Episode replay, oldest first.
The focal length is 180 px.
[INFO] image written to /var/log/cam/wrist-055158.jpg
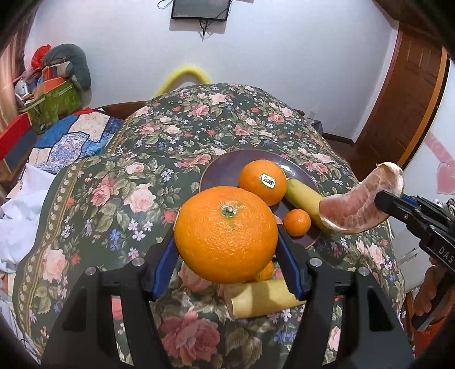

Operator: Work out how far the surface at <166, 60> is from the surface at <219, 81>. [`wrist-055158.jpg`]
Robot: 18.4 inches
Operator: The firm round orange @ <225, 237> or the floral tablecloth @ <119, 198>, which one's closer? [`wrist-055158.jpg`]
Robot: the firm round orange
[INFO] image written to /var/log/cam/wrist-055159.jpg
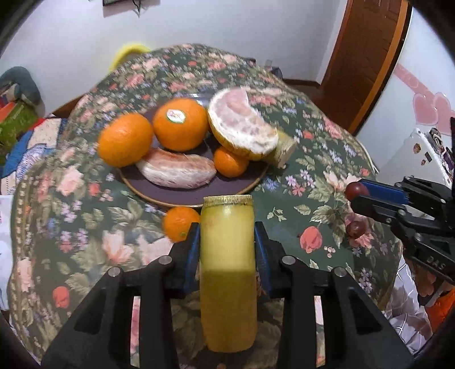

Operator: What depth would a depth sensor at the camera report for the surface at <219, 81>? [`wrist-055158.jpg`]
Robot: 49.3 inches
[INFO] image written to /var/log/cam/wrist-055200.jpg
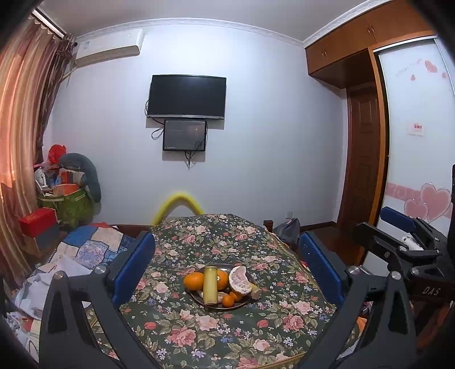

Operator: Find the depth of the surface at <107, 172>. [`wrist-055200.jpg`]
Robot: 57.0 inches
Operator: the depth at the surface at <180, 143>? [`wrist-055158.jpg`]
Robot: 15.4 inches
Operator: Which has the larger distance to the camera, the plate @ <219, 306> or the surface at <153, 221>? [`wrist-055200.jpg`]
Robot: the surface at <153, 221>
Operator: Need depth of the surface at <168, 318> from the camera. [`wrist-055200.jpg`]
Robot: 11.9 inches
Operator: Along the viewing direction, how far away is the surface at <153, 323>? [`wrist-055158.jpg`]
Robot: 1.7 inches
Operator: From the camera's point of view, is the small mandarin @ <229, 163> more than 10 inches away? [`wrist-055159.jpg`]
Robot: no
